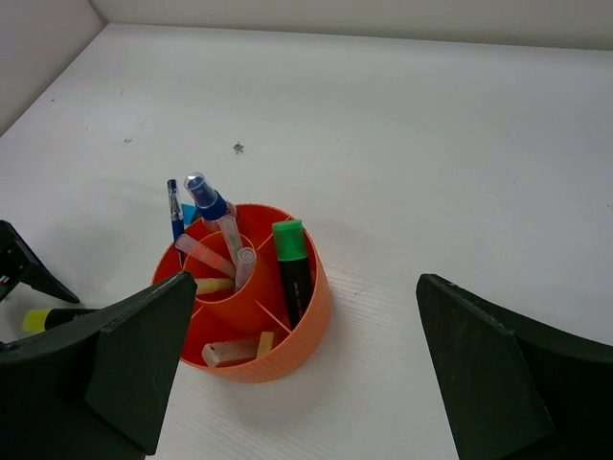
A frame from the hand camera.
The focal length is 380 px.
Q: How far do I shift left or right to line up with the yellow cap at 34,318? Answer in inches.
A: left 12 inches
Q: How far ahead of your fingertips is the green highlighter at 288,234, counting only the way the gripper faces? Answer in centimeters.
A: roughly 12 centimeters
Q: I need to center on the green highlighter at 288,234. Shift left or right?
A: left
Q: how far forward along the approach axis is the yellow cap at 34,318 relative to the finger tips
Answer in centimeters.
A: roughly 12 centimeters
